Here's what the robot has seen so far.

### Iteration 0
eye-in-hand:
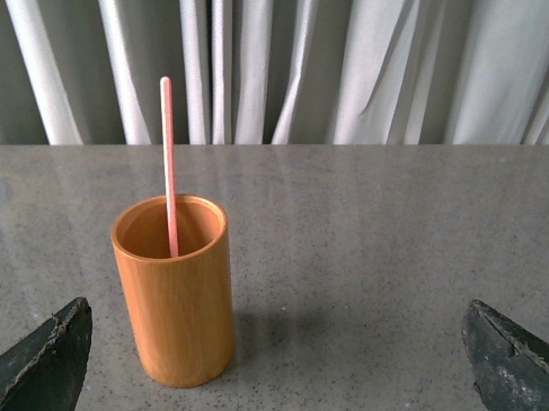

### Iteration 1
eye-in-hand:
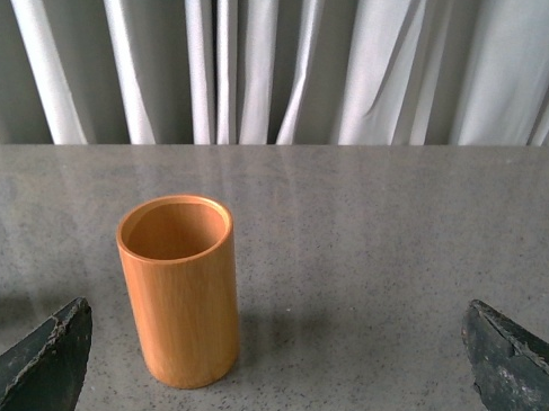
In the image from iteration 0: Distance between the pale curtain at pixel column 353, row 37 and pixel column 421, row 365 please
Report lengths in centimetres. It's about 44.5 cm.
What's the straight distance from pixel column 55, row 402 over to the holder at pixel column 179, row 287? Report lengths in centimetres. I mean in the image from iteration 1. About 20.6 cm apart.
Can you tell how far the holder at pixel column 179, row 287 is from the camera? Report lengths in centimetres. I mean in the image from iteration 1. It's about 28.4 cm away.
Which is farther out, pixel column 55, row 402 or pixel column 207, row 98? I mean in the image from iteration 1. Pixel column 207, row 98 is further away.
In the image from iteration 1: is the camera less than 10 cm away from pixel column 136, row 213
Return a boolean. false
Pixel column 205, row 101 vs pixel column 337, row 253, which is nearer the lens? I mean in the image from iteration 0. Should be pixel column 337, row 253.
